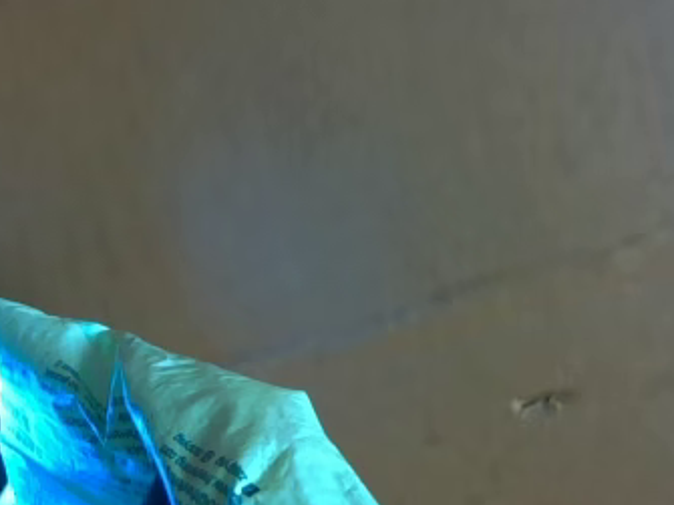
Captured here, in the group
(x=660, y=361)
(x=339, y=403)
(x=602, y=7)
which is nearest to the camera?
(x=602, y=7)

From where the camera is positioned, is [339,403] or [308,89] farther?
[339,403]

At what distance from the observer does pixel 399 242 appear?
0.712 feet

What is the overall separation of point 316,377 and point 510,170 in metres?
0.096

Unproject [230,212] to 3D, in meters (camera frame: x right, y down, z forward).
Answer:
(-0.037, -0.014, 0.224)

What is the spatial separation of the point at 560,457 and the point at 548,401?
0.070 ft

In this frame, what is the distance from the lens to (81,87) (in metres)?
0.222

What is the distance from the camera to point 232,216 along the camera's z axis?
0.736 ft

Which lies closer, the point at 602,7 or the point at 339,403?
the point at 602,7

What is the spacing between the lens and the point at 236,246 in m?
0.227

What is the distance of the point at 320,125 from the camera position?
21.2cm

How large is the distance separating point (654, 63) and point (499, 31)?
42mm

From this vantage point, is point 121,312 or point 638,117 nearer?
point 638,117

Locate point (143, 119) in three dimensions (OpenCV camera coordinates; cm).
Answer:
(-6.7, -4.6, 22.1)

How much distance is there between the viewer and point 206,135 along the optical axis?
21.9 cm

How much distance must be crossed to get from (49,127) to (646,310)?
20.8cm

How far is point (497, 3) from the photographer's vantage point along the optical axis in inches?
7.66

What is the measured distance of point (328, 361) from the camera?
0.761ft

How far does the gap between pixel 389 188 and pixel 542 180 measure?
0.149ft

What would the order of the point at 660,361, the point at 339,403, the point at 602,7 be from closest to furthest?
the point at 602,7, the point at 660,361, the point at 339,403

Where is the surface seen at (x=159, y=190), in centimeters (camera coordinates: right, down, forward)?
(-6.3, -2.2, 22.6)

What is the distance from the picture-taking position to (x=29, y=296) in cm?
24.5

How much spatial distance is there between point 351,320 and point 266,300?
3.0 cm
